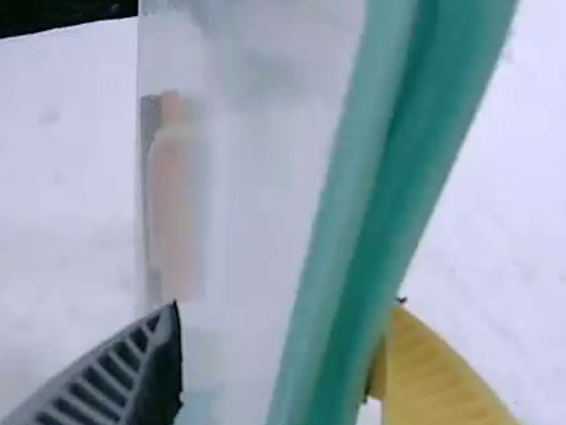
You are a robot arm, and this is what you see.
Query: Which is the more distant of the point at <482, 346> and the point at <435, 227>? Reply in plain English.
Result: The point at <435, 227> is further away.
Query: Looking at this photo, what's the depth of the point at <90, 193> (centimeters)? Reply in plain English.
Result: 38.2 cm from the camera.
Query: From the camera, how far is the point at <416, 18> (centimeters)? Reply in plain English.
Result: 10.3 cm from the camera.
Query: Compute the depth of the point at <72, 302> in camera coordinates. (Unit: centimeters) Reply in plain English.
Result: Close to 32.4 cm.
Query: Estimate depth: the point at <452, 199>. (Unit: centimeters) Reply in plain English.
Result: The camera is 42.2 cm from the point at <452, 199>.
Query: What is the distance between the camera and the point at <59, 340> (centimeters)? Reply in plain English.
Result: Depth: 30.6 cm.
